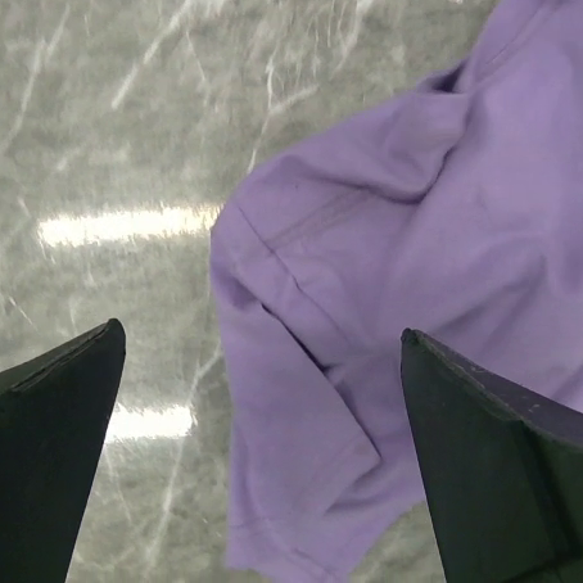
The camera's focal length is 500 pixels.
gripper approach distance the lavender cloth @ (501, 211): 9.8 centimetres
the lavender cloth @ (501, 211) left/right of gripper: Right
